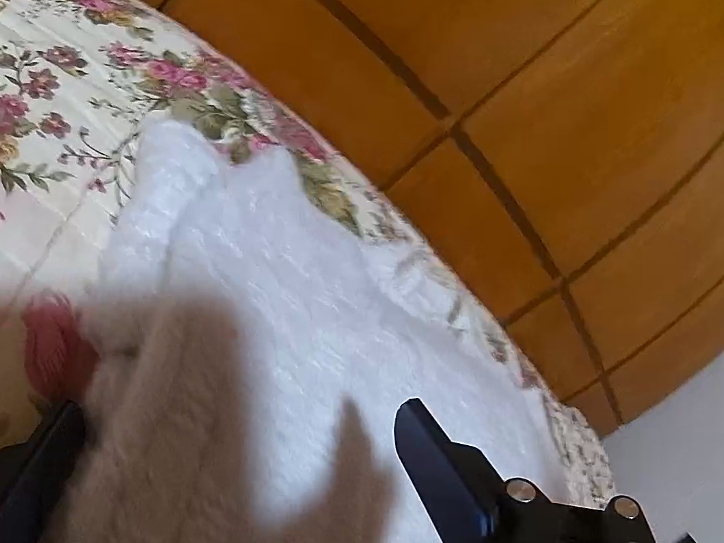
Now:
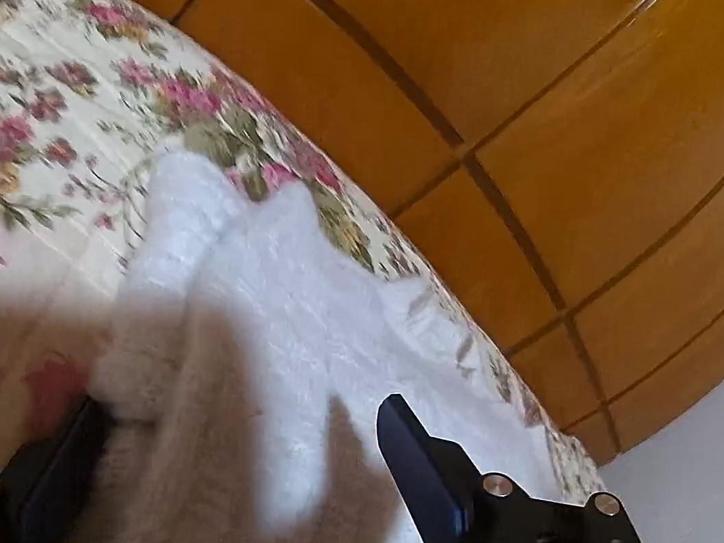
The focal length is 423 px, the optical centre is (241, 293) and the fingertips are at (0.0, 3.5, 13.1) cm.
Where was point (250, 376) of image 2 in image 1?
[230, 309]
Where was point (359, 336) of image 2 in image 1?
[341, 285]
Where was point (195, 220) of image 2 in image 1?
[178, 178]
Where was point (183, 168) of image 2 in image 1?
[168, 134]
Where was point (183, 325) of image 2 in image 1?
[165, 267]
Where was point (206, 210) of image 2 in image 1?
[190, 170]
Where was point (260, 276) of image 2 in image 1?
[239, 225]
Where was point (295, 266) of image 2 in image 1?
[276, 219]
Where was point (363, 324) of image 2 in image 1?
[345, 276]
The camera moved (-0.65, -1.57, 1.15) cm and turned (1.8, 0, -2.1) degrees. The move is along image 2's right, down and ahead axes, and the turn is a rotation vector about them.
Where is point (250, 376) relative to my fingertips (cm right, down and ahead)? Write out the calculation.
Same point in image 1: (230, 309)
Lens distortion: small
Corrected for the turn = (230, 309) rotated by (-1.8, 0, 2.1) degrees = (229, 322)
Disparity in y = 322 - 376 = -54 px
Pixels from centre = 322 - 293 = 29 px
Depth = (focal length * move down - pixels from centre * move ahead) / disparity = (423 * (-1.57) - 29 * 1.15) / (-54) = (-664.11 - 33.35) / (-54) = -697.46 / (-54) = 12.9 cm
Right of the camera = (x - centre x) * depth / focal length = (250 - 241) * 12.9 / 423 = 0.3 cm
Down from the camera = (y - centre y) * depth / focal length = (376 - 293) * 12.9 / 423 = 2.5 cm
Offset = (right, down, depth) - fingertips = (0.3, 2.5, 12.9) - (0.0, 3.5, 13.1) = (0.3, -1.0, -0.2) cm
If I closed now, would that point be between the fingertips? yes
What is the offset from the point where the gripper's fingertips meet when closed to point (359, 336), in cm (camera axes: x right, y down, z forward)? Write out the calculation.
Same point in image 1: (341, 285)
Lens distortion: small
Corrected for the turn = (341, 285) rotated by (-1.8, 0, 2.1) degrees = (341, 302)
Disparity in y = 302 - 336 = -34 px
Pixels from centre = 302 - 293 = 9 px
Depth = (focal length * move down - pixels from centre * move ahead) / disparity = (423 * (-1.57) - 9 * 1.15) / (-34) = (-664.11 - 10.35) / (-34) = -674.46 / (-34) = 19.8 cm
Right of the camera ~ 5.7 cm
Down from the camera ~ 2.1 cm
Offset = (right, down, depth) - fingertips = (5.7, 2.1, 19.8) - (0.0, 3.5, 13.1) = (5.7, -1.4, 6.7) cm
If I closed now, would that point be between the fingertips? no
